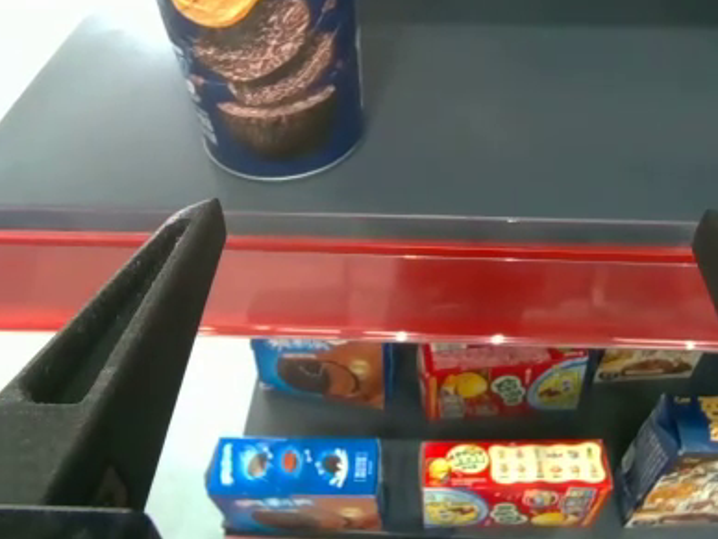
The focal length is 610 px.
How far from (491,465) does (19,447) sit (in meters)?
0.436

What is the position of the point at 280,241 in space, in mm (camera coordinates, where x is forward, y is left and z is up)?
(220, 28, 10)

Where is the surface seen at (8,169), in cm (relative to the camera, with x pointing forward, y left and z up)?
(25.2, 13.9, 4.0)

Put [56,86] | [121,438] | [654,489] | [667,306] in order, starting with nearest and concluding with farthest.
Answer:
[121,438], [667,306], [56,86], [654,489]

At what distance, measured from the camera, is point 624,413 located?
0.552 m

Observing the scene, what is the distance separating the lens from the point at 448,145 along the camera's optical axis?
0.782 ft

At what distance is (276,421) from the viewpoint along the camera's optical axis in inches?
23.61

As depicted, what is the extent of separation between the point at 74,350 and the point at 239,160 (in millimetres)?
150

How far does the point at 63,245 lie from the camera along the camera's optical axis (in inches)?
9.13

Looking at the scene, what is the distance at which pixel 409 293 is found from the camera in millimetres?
219

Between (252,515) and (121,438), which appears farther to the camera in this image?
(252,515)

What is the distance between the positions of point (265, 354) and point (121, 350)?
0.505 m

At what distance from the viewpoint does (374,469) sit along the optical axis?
1.555 feet

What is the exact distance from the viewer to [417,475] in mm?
535

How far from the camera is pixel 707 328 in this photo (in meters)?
0.210

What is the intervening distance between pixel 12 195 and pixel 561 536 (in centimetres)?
46.7

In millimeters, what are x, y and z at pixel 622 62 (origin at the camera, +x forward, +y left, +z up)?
(267, -122, 96)

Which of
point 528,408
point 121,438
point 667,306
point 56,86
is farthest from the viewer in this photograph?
point 528,408

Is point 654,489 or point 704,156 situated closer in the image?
point 704,156

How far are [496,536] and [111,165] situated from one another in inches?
16.58

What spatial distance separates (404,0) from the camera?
0.318 metres

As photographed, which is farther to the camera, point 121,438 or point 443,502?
point 443,502

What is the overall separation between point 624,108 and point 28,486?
0.247 metres
